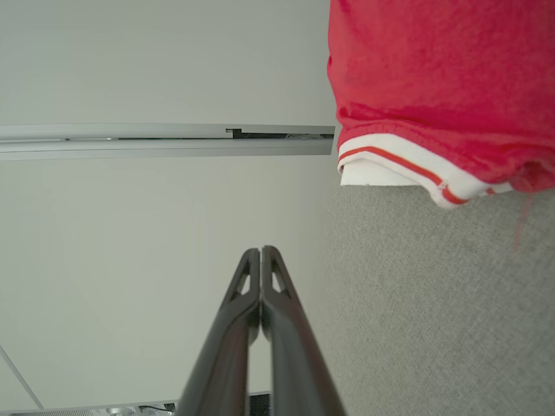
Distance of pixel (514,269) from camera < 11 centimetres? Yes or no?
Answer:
No
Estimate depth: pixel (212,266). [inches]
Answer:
24.3 inches
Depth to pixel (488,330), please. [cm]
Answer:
16.0 centimetres
